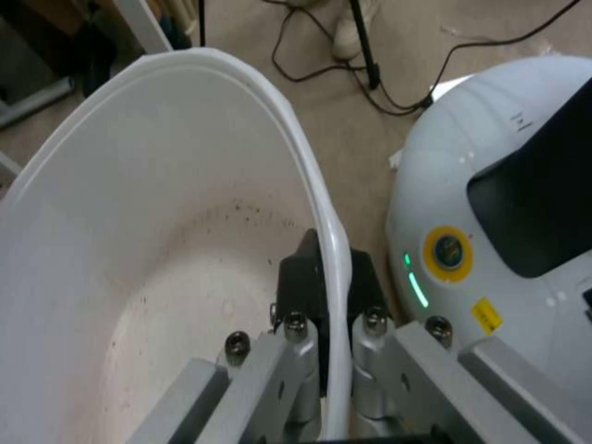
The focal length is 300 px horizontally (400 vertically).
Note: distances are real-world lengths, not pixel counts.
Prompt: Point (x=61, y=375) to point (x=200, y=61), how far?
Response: 0.193 m

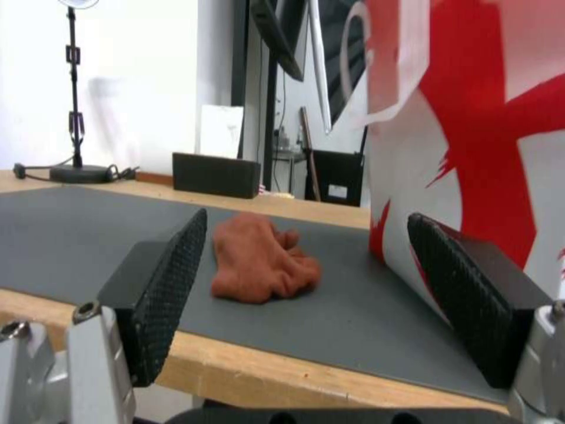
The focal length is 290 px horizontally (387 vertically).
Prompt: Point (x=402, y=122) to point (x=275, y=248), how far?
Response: 0.172 m

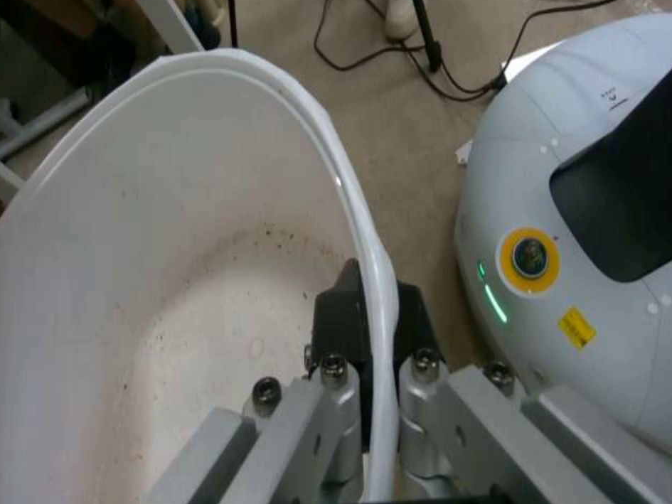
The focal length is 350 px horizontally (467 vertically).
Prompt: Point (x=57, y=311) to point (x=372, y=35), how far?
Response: 1.166 m

